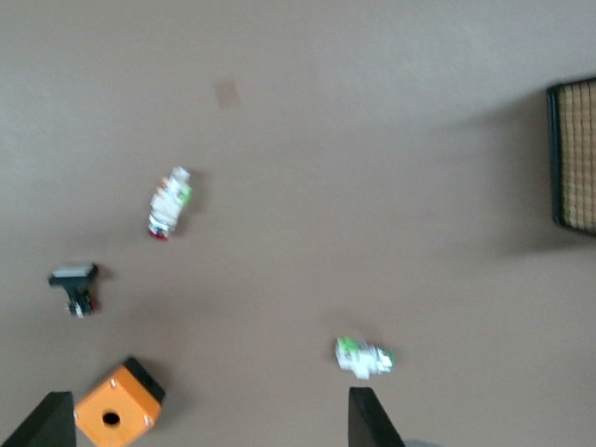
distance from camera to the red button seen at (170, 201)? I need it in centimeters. 51.2
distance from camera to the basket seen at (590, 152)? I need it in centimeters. 48.3
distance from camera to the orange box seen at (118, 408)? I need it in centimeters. 52.9
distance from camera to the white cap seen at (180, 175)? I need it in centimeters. 52.3
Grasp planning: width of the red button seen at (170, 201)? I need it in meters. 0.039
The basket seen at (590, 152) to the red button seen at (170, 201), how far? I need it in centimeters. 44.8
